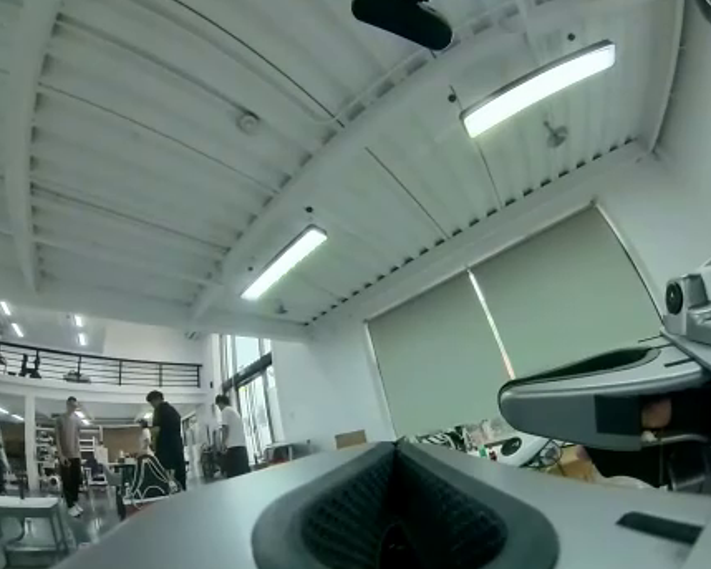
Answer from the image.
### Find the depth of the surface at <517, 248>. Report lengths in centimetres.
298.4cm

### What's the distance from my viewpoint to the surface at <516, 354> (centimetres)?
277.2cm

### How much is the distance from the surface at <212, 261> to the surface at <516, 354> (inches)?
158.0in

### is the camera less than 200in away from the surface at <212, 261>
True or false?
true

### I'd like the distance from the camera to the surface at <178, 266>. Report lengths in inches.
110.6in

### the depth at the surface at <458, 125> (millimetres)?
2041mm

